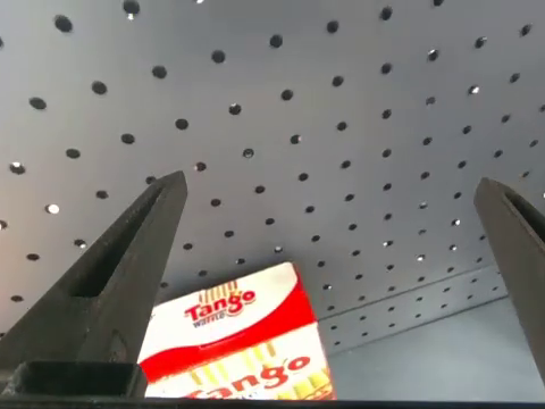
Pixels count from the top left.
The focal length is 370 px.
The additional distance from the camera to point column 232, row 380, beyond point column 218, row 77, is 0.04 m.
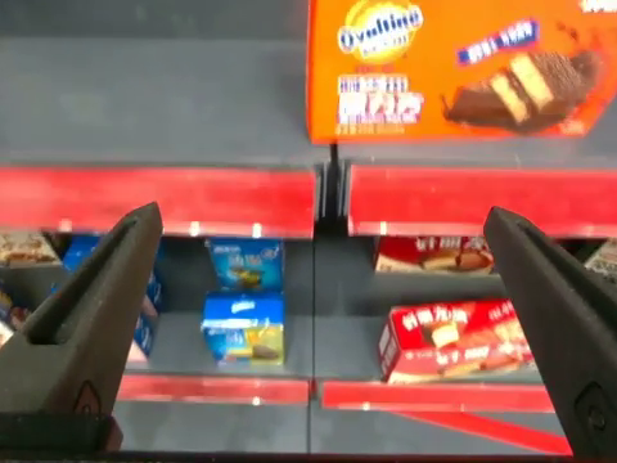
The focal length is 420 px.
The additional distance from the camera to point column 375, row 305, beyond point column 437, row 134, is 0.40 m.
